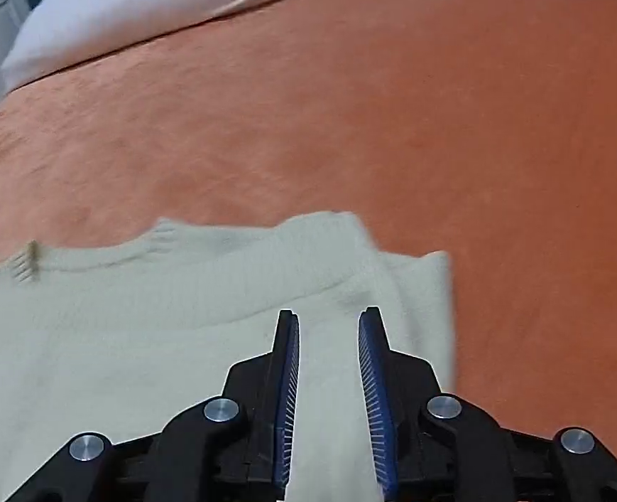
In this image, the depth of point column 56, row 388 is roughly 25.6 cm.
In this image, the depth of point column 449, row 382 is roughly 21.6 cm.
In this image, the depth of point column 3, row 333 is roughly 30.5 cm.
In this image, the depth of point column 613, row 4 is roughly 58.1 cm.
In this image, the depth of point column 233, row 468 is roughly 7.2 cm.
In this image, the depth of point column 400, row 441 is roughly 7.7 cm.
